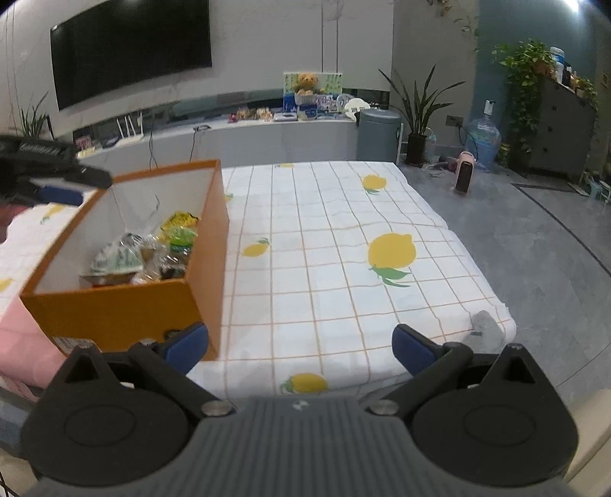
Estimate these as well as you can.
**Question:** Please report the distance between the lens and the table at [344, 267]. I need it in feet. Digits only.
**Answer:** 1.2

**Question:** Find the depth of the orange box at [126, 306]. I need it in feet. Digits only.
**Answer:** 0.7

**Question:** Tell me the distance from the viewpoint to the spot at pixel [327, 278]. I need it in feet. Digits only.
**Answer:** 1.2

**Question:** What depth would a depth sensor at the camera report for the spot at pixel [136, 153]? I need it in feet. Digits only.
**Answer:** 4.8

